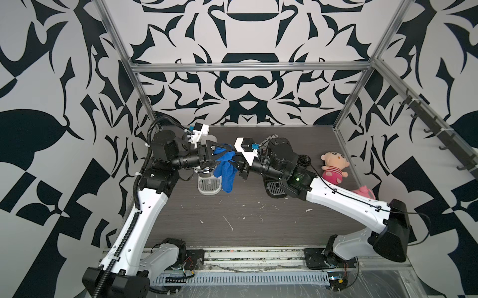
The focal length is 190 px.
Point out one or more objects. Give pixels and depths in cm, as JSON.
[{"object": "black coiled power cable", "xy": [303, 161], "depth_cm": 102.5}]
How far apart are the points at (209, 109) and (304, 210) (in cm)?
76.9
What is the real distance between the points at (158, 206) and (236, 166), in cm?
24.2
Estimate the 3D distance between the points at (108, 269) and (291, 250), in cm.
66.2
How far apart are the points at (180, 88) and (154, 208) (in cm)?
76.8
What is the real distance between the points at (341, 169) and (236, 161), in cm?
67.9
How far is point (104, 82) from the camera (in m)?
0.782
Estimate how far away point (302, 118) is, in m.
1.234
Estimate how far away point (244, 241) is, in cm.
80.0
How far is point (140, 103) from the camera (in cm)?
107.1
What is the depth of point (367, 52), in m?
0.905
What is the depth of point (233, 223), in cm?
84.4
